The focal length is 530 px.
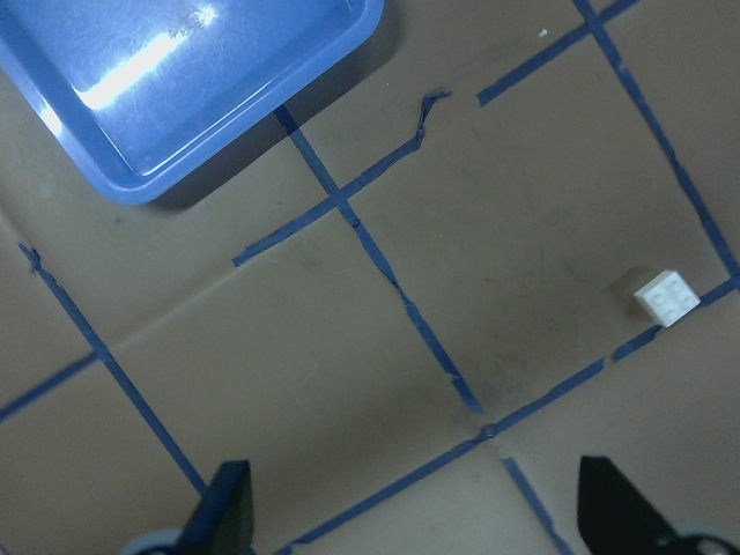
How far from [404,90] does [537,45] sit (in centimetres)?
10.8

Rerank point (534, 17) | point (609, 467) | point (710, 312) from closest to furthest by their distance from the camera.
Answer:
point (609, 467) → point (534, 17) → point (710, 312)

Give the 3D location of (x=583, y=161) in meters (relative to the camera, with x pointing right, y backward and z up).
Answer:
(0.164, -0.426, 0.090)

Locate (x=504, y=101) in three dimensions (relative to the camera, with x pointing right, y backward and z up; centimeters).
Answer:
(10.1, -42.1, 13.6)

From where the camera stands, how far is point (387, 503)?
0.467m

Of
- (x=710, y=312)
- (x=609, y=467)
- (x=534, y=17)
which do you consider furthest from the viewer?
(x=710, y=312)

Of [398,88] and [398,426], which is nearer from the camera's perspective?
[398,88]

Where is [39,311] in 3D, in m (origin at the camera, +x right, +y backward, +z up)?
(-0.285, -0.451, -0.032)

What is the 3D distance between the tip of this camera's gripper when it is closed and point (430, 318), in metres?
0.288

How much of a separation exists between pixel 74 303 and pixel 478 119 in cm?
36.6

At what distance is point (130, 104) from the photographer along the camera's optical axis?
0.426 m

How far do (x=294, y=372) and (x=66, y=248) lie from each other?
216 mm

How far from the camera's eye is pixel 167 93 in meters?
0.425

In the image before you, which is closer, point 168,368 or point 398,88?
point 398,88

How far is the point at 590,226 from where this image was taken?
432 mm

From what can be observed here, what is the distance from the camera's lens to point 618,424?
454 millimetres

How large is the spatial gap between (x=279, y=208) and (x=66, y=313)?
20.3 centimetres

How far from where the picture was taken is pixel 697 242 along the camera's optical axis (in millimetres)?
433

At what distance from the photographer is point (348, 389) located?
454 millimetres

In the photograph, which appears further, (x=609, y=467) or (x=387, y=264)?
(x=387, y=264)

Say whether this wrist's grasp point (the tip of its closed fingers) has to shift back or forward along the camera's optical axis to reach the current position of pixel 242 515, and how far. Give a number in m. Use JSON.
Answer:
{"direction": "back", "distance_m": 0.024}

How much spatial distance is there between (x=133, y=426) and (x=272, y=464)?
0.409ft

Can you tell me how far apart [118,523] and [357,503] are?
215 mm

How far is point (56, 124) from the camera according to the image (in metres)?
0.399

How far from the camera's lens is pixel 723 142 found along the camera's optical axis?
0.422 metres

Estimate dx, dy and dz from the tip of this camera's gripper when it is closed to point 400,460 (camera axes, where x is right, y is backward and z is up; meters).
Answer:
(0.010, -0.302, -0.101)

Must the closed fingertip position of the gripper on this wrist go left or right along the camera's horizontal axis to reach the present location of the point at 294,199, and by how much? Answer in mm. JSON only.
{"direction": "left", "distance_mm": 78}
